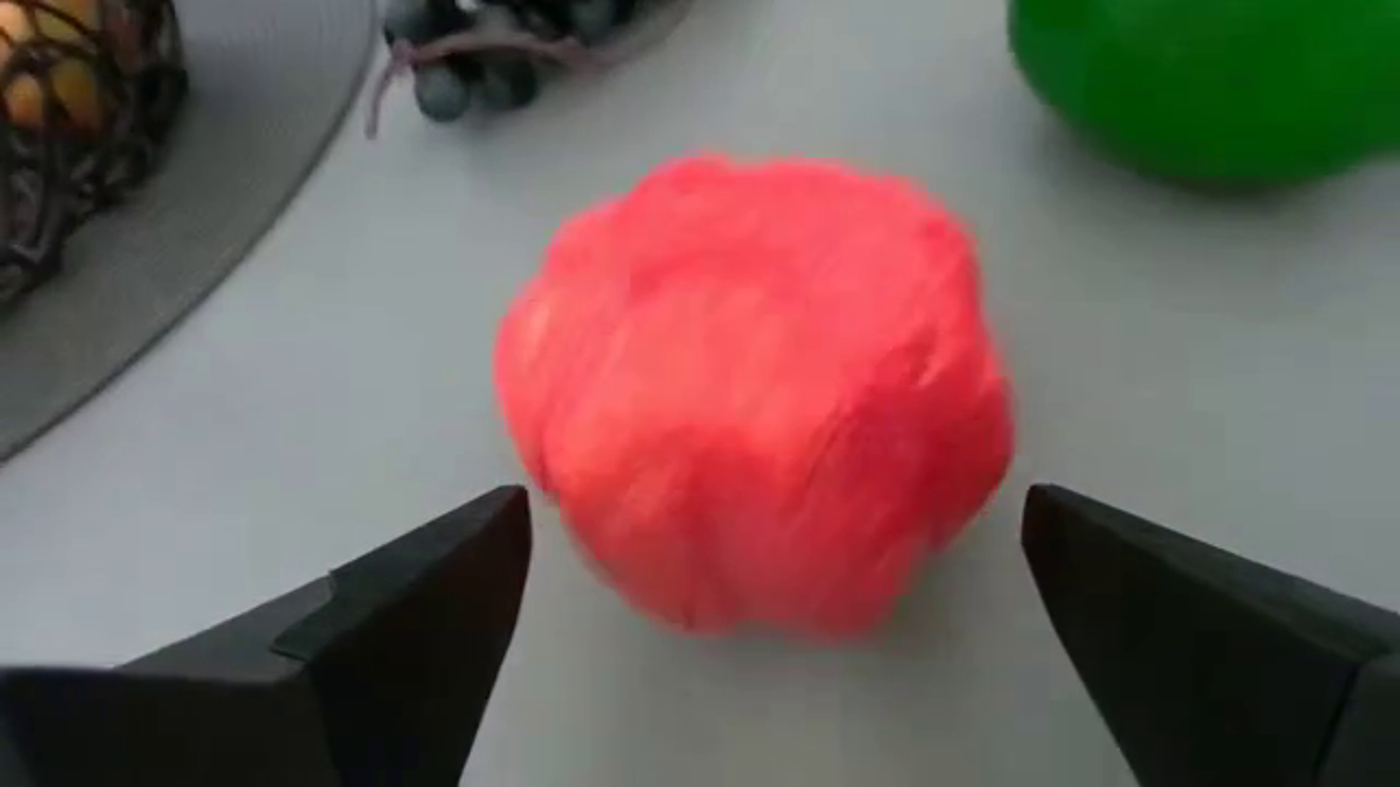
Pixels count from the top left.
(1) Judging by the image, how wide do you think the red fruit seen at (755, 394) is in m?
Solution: about 0.067 meters
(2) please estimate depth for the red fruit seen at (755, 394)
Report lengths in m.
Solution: about 0.080 meters
